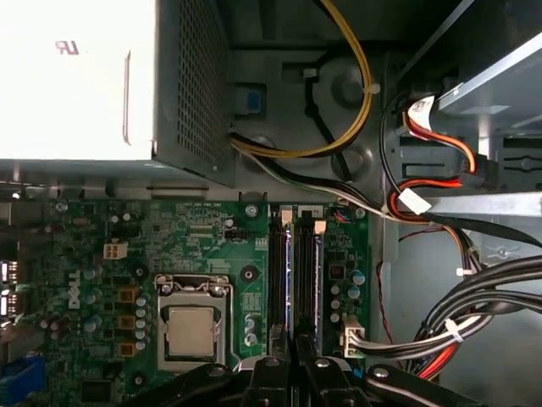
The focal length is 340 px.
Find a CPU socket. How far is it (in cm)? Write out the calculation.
Pixel: (192, 301)
Opposite edges: (158, 323), (225, 323)
Apparent span = 225 - 158 = 67 px
Actual span ≈ 4.5 cm
Distance from the camera = focal length × actual span / apparent span = 340 × 4.5 / 67 = 22.8 cm
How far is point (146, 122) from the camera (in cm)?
8.6
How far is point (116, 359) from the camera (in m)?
0.230
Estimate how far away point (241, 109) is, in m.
0.236
